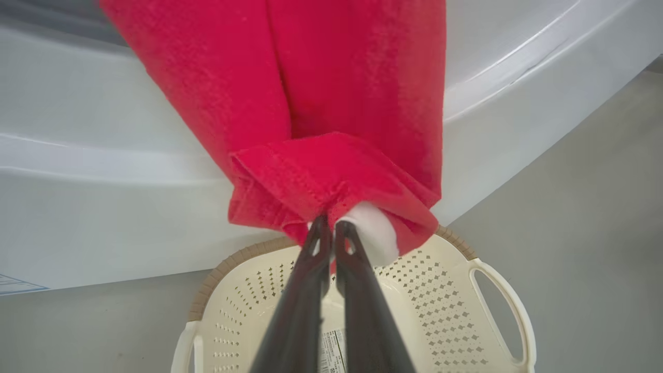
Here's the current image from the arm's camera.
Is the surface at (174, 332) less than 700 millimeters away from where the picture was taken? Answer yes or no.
Yes.

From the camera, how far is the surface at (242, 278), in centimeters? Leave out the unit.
23.9

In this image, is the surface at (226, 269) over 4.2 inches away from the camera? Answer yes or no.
Yes.

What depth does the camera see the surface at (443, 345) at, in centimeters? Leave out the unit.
27.8

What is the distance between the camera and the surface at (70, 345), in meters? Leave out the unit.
0.283

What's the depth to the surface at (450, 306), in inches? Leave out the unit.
10.5

